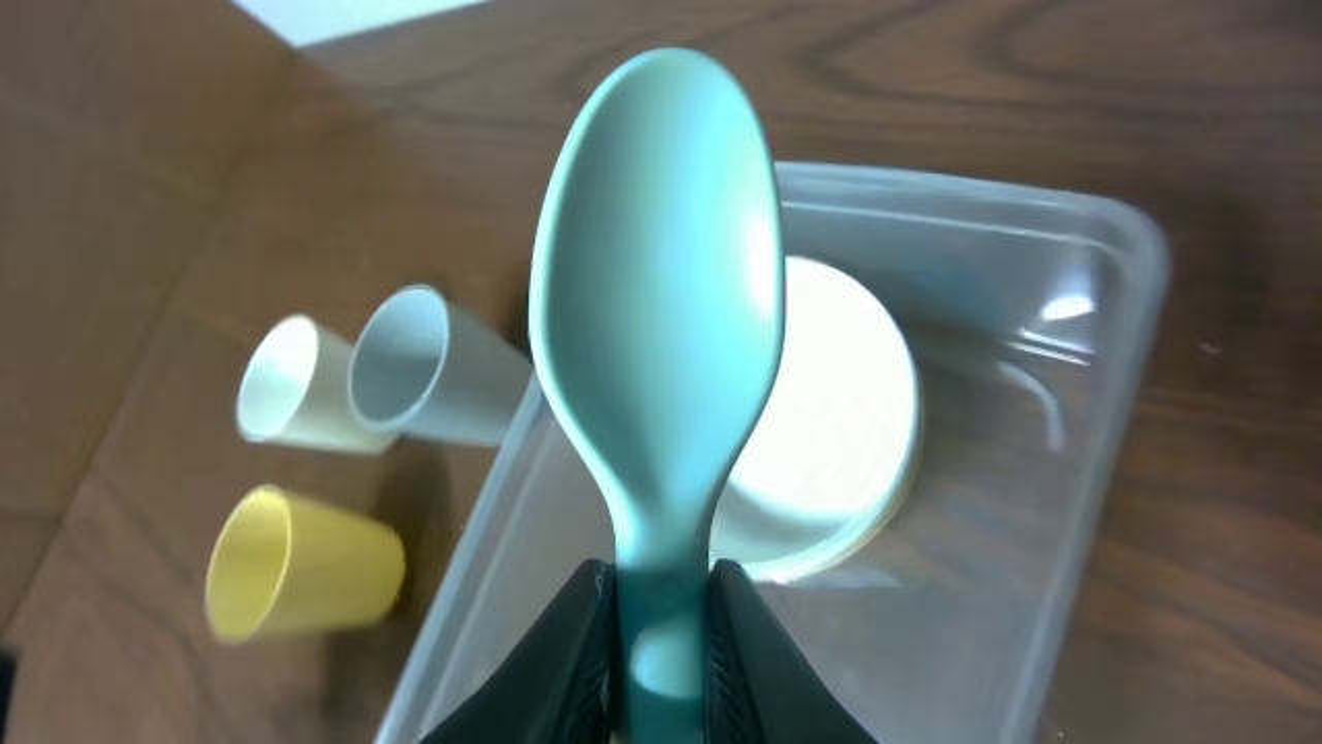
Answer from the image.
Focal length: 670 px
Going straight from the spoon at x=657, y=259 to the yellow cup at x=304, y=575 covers 32.3 centimeters.
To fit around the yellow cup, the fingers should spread 6.8 centimeters.
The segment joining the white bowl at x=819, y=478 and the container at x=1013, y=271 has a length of 10.6 centimeters.
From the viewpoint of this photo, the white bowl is 26.7 centimeters away.
